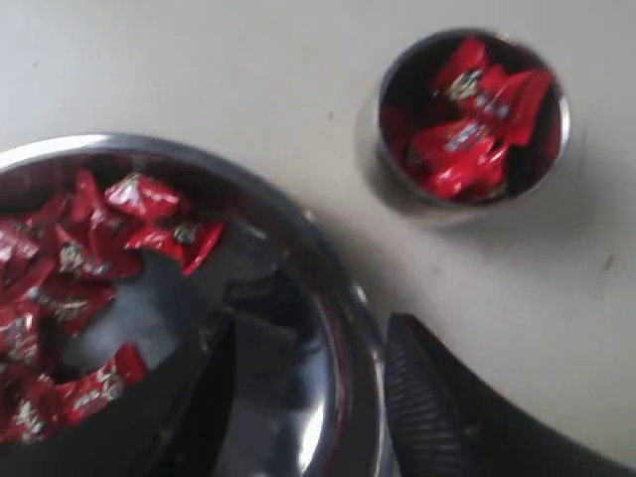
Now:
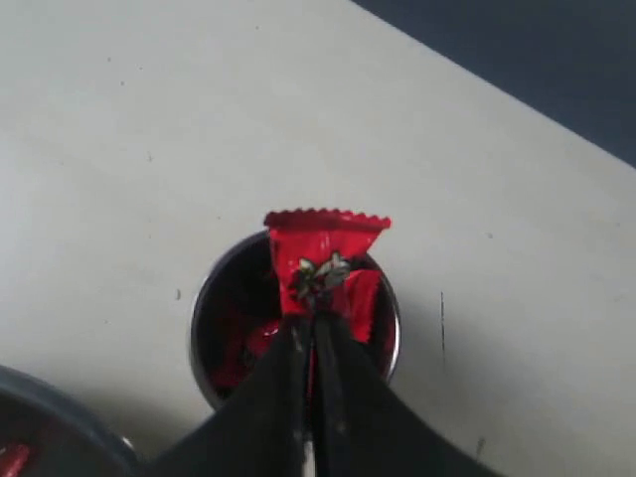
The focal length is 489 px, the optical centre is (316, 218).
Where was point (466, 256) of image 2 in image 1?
[618, 88]
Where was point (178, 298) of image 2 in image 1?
[331, 118]
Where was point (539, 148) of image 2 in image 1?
out of view
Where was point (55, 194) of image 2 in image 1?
[224, 15]
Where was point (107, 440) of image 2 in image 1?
[294, 212]
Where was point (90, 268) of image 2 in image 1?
[258, 85]
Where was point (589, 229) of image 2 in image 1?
out of view
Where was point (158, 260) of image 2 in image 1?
[315, 81]
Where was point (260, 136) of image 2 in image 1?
out of view
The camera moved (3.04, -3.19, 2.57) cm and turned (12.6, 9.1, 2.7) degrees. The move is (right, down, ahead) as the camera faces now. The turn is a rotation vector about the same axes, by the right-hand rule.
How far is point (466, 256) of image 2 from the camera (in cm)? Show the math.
Match in image 1: (618, 88)
Lens distortion: small
With the camera's turn undone = (618, 88) rotated by (-12.6, -9.1, -2.7) degrees = (508, 193)
Shift in y = 193 − 256 = -63 px
Pixels from centre = 193 − 218 = -25 px
Depth = (focal length × move down − pixels from centre × move ahead) / shift = (489 × (-3.19) − (-25) × 2.57) / (-63) = (-1559.91 − (-64.25)) / (-63) = -1495.66 / (-63) = 23.7 cm
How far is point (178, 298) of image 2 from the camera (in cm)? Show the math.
Match in image 1: (331, 118)
Lens distortion: small
With the camera's turn undone = (331, 118) rotated by (-12.6, -9.1, -2.7) degrees = (251, 228)
Shift in x = 251 − 178 = 73 px
Pixels from centre = 251 − 316 = -65 px
Depth = (focal length × move right − pixels from centre × move ahead) / shift = (489 × 3.04 − (-65) × 2.57) / 73 = (1486.56 − (-167.05)) / 73 = 1653.61 / 73 = 22.7 cm
